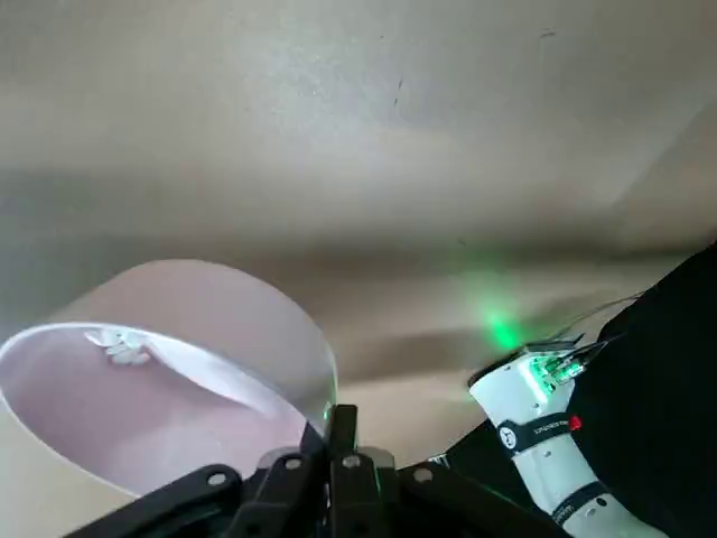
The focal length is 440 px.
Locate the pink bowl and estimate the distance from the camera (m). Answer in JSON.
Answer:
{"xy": [214, 325], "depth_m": 0.123}

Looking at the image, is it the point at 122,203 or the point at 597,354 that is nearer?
the point at 122,203

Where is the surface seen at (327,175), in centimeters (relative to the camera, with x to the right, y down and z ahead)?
(-2.3, -6.9, 31.1)

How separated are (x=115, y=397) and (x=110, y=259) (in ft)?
0.516

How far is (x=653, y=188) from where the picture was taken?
18.72 inches

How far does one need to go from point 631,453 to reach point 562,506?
0.152 metres

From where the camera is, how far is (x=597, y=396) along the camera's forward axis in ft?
2.532

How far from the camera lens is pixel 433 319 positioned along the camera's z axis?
1.800 ft

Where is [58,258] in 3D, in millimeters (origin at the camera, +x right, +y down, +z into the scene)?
(-204, -9, 291)

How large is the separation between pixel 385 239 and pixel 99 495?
578 millimetres

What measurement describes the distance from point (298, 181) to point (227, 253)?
3.33 inches

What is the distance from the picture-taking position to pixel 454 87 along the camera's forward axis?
28.8cm

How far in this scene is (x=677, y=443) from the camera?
672mm

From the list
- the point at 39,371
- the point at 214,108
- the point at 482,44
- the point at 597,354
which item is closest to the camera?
the point at 39,371

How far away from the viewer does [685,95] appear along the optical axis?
1.220 feet

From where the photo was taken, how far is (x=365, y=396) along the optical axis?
0.683 metres

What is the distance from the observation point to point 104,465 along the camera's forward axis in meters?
0.172

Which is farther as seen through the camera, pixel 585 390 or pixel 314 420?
pixel 585 390
